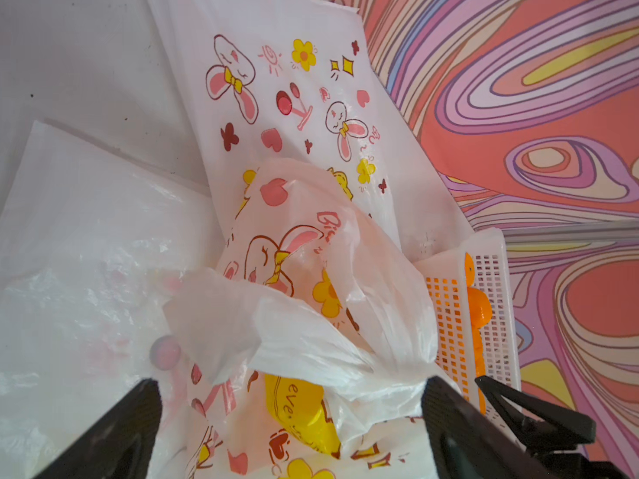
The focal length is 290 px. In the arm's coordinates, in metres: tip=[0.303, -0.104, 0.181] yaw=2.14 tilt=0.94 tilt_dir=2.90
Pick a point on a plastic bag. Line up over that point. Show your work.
Plastic bag: pixel (102, 233)
Where the gripper would land: (130, 328)
Gap right in the image ≈ -0.021 m
Gap up in the image ≈ 0.063 m
Image right, in the arm's axes = (cos(yaw), sin(yaw)) = (cos(2.14), sin(2.14)) = (-0.539, 0.842)
Image up, in the arm's axes = (-sin(yaw), cos(yaw)) = (-0.842, -0.539)
Move = gap right * image right + gap up * image up = -0.021 * (-0.539, 0.842) + 0.063 * (-0.842, -0.539) = (-0.042, -0.052) m
Goal = tip + move = (0.303, -0.104) + (-0.042, -0.052) = (0.261, -0.156) m
Distance to move = sqrt((-0.042)^2 + (-0.052)^2) = 0.067 m
Lined up before moving (within 0.02 m)? 0.067 >= 0.02, so no
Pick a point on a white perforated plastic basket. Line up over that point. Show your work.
White perforated plastic basket: pixel (442, 269)
Where the gripper would land: (130, 328)
Gap right in the image ≈ 0.399 m
Gap up in the image ≈ 0.038 m
Image right, in the arm's axes = (cos(yaw), sin(yaw)) = (cos(2.14), sin(2.14)) = (-0.539, 0.842)
Image up, in the arm's axes = (-sin(yaw), cos(yaw)) = (-0.842, -0.539)
Move = gap right * image right + gap up * image up = 0.399 * (-0.539, 0.842) + 0.038 * (-0.842, -0.539) = (-0.247, 0.315) m
Goal = tip + move = (0.303, -0.104) + (-0.247, 0.315) = (0.056, 0.211) m
Distance to move = sqrt((-0.247)^2 + 0.315^2) = 0.400 m
Lined up before moving (within 0.02 m)? 0.400 >= 0.02, so no
